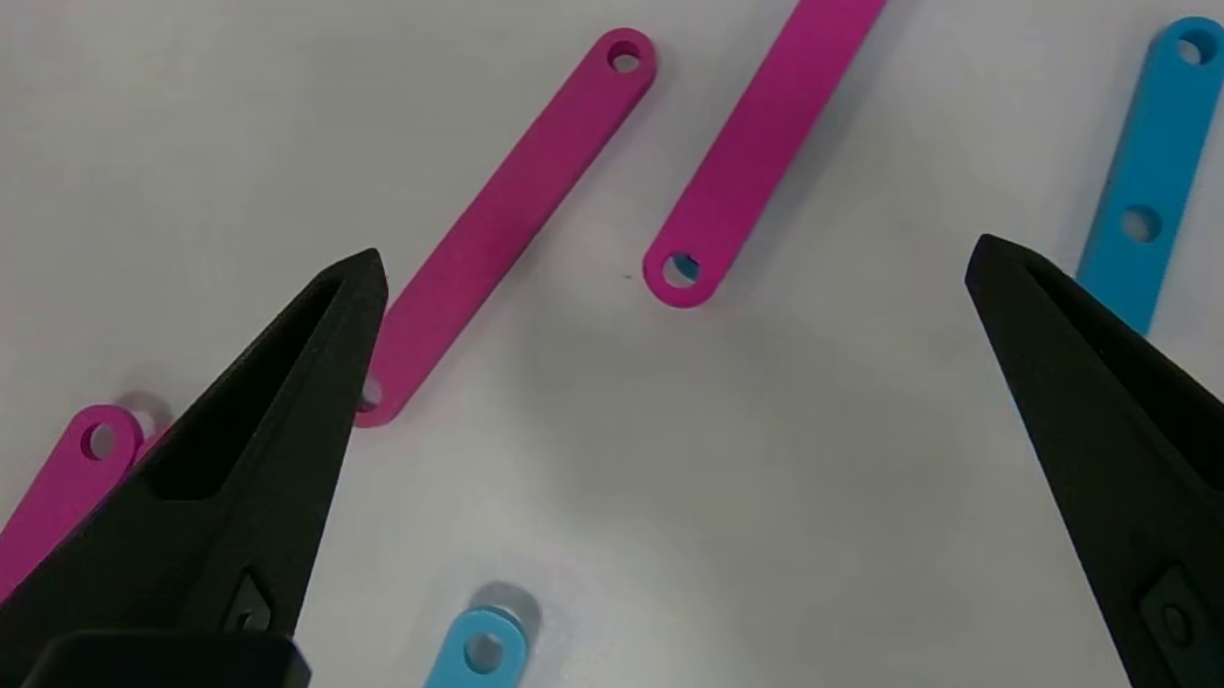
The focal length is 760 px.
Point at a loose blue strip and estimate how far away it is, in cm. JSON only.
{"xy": [1152, 176], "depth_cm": 19.2}
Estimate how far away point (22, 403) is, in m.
0.206
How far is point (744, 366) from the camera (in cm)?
19.7
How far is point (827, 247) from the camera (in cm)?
20.1
